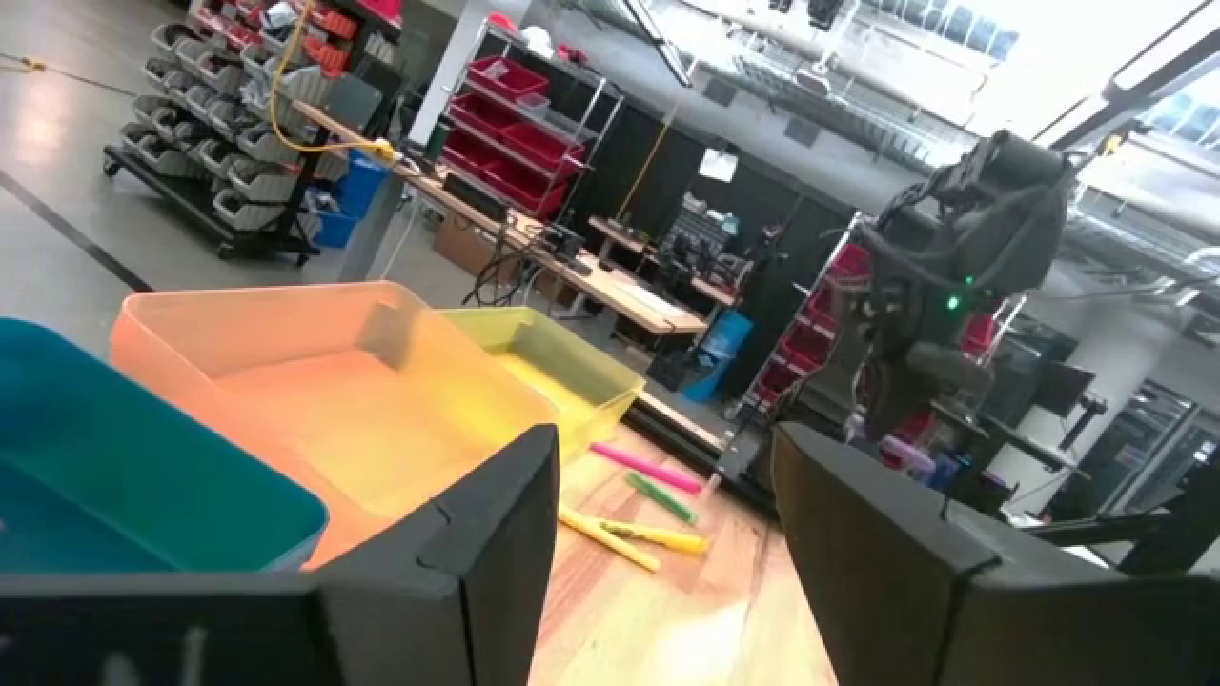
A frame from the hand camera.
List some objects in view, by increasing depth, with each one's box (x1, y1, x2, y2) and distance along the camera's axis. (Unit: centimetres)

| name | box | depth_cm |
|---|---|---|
| teal plastic bin | [0, 318, 326, 574] | 30.0 |
| yellow marker | [559, 503, 660, 572] | 49.8 |
| yellow plastic bin | [111, 282, 557, 568] | 50.5 |
| wooden workbench | [530, 427, 835, 686] | 50.6 |
| yellow marker | [587, 516, 709, 555] | 55.3 |
| yellow plastic bin | [440, 307, 646, 461] | 79.6 |
| wooden workbench | [294, 101, 707, 335] | 218.0 |
| metal shelving rack | [103, 0, 372, 265] | 275.3 |
| blue plastic bin | [339, 149, 389, 219] | 330.4 |
| blue plastic bin | [313, 213, 360, 250] | 334.3 |
| red storage bin | [501, 122, 585, 179] | 513.7 |
| red storage bin | [484, 160, 566, 219] | 515.3 |
| red storage bin | [469, 55, 549, 101] | 517.3 |
| red storage bin | [450, 93, 518, 139] | 523.8 |
| red storage bin | [444, 130, 499, 179] | 528.5 |

